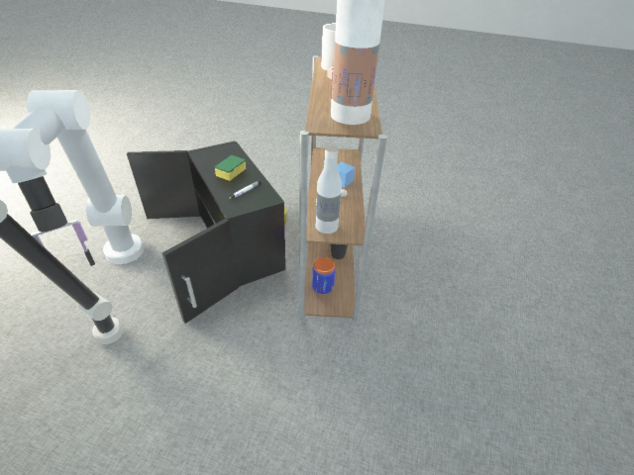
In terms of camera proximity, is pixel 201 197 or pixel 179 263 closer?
pixel 179 263

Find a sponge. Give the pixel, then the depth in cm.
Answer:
(230, 167), 125.5 cm

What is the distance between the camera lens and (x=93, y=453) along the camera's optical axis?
92.2cm

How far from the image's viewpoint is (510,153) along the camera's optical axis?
2028 millimetres

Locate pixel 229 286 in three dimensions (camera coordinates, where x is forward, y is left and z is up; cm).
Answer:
(126.3, 27.4, -15.3)

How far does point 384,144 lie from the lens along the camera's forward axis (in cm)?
83.6

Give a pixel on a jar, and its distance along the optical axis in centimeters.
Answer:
(323, 275), 123.3 centimeters

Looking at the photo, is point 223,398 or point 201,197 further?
point 201,197

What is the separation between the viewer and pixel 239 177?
1.278 m

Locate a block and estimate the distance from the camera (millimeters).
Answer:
(346, 173), 1186 millimeters

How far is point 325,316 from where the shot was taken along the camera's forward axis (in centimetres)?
123.3

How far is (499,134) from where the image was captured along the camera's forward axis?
2.187 m

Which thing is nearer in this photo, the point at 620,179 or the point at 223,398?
the point at 223,398

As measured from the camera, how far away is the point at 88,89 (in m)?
2.454

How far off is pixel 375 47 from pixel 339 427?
85.7 cm

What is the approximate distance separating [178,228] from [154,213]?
115 millimetres

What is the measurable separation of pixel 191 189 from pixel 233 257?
1.378ft

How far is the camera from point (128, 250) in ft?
4.494

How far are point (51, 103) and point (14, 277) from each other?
0.660m

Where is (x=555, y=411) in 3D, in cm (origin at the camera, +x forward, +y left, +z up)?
(103.3, -60.8, -44.4)

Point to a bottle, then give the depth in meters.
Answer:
(329, 193), 0.971 meters
